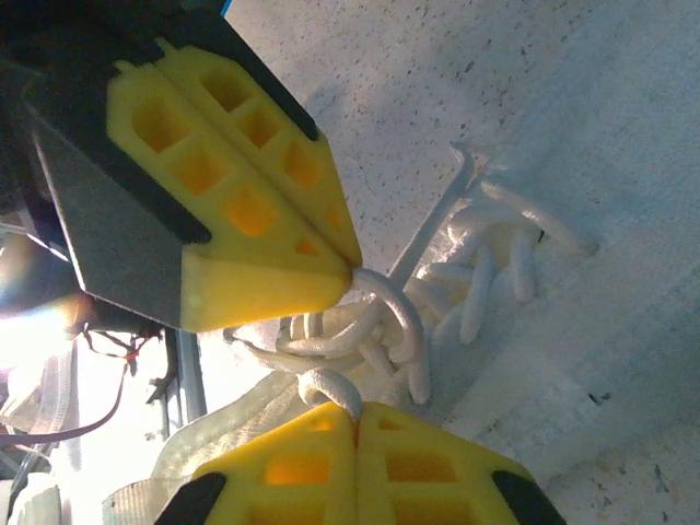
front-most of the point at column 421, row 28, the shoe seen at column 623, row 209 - the shoe seen at column 623, row 209
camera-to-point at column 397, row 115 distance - 23.1 cm
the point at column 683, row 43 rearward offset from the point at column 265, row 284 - 2.0 cm
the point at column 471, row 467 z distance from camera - 6.5 cm
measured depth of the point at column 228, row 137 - 9.2 cm
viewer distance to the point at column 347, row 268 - 9.9 cm
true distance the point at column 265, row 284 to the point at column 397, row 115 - 17.0 cm
